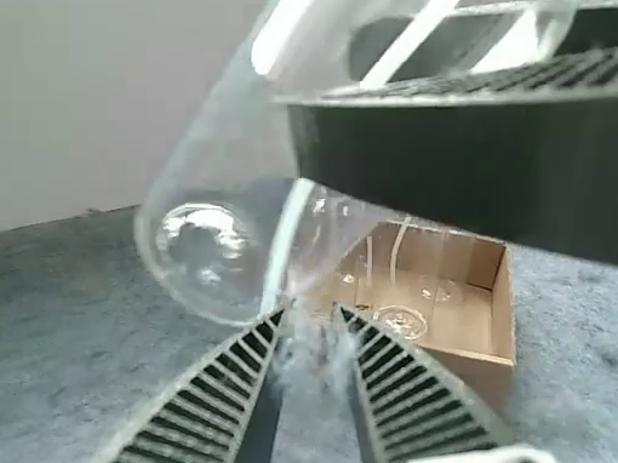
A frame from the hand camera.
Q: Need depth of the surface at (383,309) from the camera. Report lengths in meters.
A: approx. 0.429 m
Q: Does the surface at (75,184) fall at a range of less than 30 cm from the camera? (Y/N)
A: N
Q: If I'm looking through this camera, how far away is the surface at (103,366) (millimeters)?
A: approx. 343 mm
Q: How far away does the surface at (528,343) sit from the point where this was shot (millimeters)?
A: approx. 417 mm
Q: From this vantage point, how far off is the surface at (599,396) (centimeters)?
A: approx. 36.5 cm
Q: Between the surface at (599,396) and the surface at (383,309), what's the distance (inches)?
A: approx. 6.2 in
